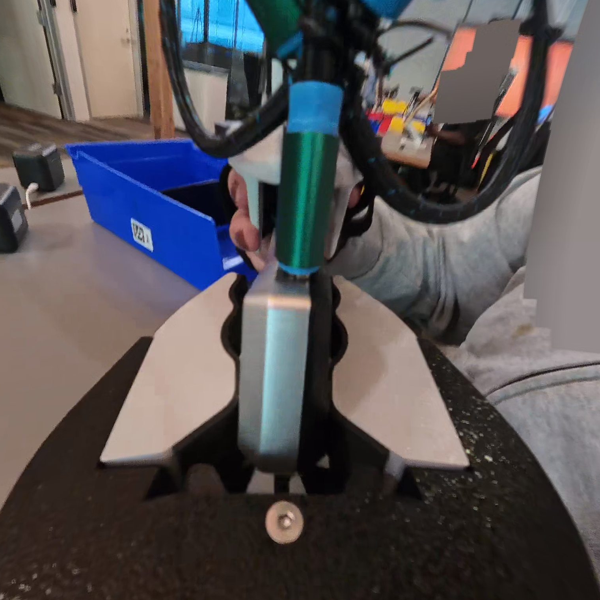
which farther the grey table near 25,312 vs the green plug near 302,202: the grey table
extra depth of the blue bin near 148,202 over the silver metal adapter block near 271,373: 27.5 centimeters
range to the grey sleeve near 435,259: 35.2 centimeters
depth to point 397,428: 6.9 centimeters
point 217,304 camera range: 10.6 centimeters
depth of point 71,253: 38.2 centimeters
